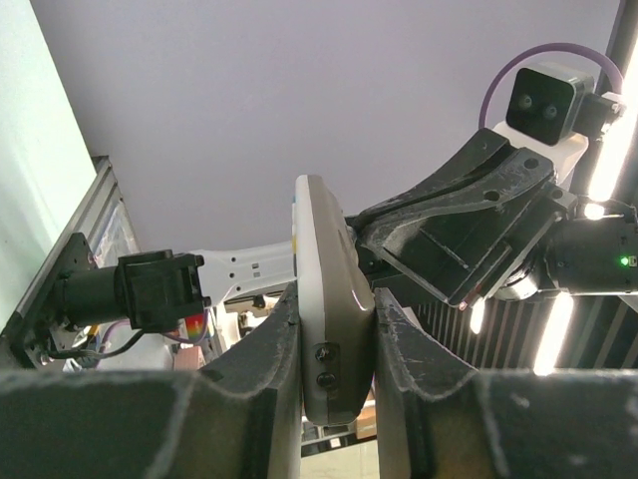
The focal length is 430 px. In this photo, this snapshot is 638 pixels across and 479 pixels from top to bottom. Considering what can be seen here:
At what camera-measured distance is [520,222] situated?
0.830 feet

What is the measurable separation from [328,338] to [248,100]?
0.66 m

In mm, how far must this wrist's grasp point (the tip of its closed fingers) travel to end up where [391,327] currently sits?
46

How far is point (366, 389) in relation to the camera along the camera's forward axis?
11.6cm

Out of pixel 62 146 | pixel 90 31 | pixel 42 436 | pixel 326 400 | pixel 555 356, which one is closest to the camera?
pixel 42 436

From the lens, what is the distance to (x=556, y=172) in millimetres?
255

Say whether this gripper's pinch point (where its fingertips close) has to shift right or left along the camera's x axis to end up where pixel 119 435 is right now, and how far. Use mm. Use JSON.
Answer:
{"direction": "left", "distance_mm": 24}

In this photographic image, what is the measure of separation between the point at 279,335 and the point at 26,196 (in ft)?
1.55

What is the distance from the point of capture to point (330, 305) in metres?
0.11

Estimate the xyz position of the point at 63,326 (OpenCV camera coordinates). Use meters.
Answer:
(-0.265, 0.091, 0.463)

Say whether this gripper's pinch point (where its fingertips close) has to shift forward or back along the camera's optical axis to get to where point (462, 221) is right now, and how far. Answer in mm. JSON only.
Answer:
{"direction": "forward", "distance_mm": 93}

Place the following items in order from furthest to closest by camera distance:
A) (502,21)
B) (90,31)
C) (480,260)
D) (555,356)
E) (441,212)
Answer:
(555,356), (502,21), (90,31), (480,260), (441,212)

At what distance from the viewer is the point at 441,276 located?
0.25 meters

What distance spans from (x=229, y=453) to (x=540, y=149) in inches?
10.81

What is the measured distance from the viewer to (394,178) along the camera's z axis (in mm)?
833

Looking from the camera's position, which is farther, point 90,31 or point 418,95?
point 418,95

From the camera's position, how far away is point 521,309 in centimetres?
311.9

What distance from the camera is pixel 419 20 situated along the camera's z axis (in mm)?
689

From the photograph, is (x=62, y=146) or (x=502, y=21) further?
(x=502, y=21)

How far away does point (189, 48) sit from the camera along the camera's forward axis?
65.3cm

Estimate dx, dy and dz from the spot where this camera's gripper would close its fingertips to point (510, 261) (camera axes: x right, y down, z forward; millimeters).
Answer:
(106, -6, 101)

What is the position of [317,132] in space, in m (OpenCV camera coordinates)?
(-0.001, -0.188, 0.756)

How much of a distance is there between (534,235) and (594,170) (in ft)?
7.80

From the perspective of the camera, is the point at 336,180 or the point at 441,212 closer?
the point at 441,212

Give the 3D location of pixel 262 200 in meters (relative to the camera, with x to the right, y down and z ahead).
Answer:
(-0.102, -0.073, 0.804)

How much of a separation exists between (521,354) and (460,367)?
3602mm

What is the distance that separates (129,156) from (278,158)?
24.3 cm
